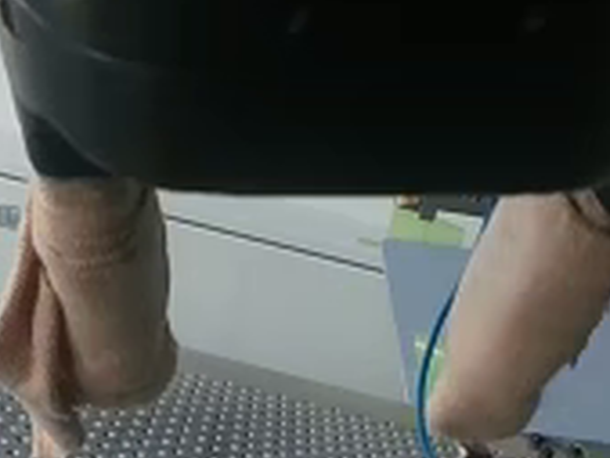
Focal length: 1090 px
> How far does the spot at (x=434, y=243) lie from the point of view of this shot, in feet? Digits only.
4
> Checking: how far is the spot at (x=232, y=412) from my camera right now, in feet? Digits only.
2
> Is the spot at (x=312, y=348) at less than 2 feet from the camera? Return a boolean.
false
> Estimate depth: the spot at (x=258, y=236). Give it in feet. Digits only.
4
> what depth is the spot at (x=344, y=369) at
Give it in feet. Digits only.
4
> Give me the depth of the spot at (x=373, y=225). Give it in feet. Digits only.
4
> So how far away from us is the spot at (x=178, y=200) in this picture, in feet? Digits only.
4
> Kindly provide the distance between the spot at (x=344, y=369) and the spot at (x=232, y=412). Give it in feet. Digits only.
2
